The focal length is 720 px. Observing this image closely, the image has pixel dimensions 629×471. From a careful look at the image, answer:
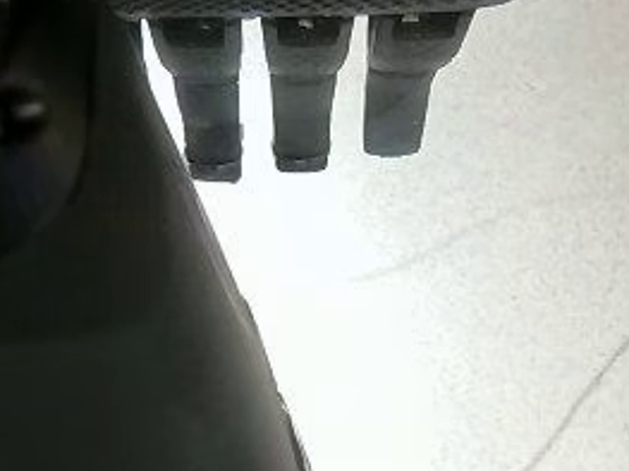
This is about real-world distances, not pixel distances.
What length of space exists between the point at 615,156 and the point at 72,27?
64.3 centimetres

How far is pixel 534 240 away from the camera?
621 mm

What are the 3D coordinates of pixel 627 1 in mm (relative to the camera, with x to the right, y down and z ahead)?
(256, -193, 652)

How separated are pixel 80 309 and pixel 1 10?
0.023m

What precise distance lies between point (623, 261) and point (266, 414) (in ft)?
1.996

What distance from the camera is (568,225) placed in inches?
24.65

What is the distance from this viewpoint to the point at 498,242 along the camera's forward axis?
0.616 meters

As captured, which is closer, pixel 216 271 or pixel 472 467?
pixel 216 271

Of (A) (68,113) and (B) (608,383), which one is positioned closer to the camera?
(A) (68,113)

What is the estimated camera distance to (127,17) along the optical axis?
0.297ft

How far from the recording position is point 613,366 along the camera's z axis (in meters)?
0.620

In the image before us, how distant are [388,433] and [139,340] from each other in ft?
1.813

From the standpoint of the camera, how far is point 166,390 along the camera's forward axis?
0.212 ft

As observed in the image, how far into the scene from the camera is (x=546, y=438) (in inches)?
23.87

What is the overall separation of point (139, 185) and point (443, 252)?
56.3 cm

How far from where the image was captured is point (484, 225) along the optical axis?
2.020 feet

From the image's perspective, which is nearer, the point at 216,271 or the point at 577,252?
the point at 216,271

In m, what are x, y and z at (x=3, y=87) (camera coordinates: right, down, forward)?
(-0.021, -0.010, 0.048)

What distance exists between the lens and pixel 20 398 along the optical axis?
5.8cm

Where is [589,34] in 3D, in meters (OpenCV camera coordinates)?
(0.224, -0.165, 0.645)

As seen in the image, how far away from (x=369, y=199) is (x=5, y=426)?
0.552 metres
